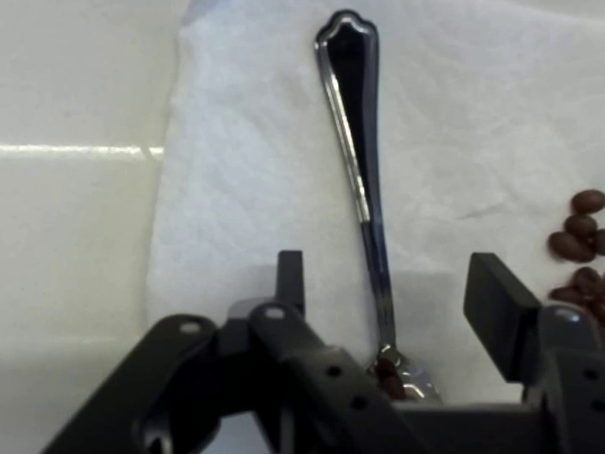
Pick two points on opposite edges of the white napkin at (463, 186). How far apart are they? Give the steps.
Actual span ~ 13.1 cm
Endpoints: (434, 378), (492, 1)
Span in the image = sqrt((492 - 434)**2 + (378 - 1)**2) = 381 px
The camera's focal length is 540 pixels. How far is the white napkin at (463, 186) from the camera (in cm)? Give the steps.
Depth = focal length * actual span / span in the image = 540 * 13.1 / 381 = 18.6 cm
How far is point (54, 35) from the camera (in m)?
0.166
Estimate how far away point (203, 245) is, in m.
0.185
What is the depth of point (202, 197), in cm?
18.1
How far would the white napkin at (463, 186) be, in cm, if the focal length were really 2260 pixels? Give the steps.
Depth = focal length * actual span / span in the image = 2260 * 13.1 / 381 = 77.7 cm
